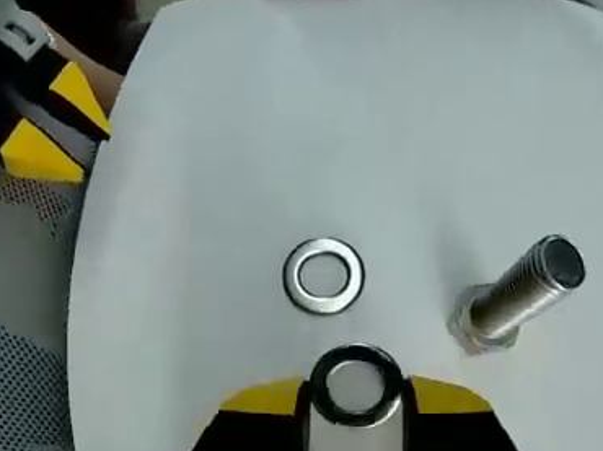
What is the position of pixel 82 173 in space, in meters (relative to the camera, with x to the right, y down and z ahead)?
(-0.113, -0.027, 0.150)

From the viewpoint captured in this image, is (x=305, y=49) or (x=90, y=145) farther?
(x=305, y=49)

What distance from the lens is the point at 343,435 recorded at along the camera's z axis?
0.12 m

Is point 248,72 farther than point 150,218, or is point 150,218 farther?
point 248,72

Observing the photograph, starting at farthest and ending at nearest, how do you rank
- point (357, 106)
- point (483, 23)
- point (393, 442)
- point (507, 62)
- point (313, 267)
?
point (483, 23) → point (507, 62) → point (357, 106) → point (313, 267) → point (393, 442)

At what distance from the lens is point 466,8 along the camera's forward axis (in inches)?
11.27

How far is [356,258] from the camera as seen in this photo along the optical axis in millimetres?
156

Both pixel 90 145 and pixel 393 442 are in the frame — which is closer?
pixel 393 442

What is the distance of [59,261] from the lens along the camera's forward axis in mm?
176

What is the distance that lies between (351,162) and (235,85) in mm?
110

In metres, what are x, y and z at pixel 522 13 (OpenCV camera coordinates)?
(0.251, -0.255, 0.287)

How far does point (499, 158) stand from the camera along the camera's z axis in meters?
0.18

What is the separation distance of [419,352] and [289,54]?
0.23m

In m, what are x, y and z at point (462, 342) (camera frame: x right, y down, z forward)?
(0.067, 0.050, 0.129)

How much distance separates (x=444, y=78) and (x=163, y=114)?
20.3cm

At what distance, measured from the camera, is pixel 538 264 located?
0.08 meters

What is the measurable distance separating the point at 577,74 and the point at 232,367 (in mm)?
367

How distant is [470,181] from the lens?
0.568 ft

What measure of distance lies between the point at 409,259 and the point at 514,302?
2.47 inches

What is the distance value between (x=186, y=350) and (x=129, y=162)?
130 mm

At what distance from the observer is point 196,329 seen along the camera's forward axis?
147mm

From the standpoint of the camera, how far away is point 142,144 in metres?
0.21

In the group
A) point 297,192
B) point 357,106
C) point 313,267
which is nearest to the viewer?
point 313,267
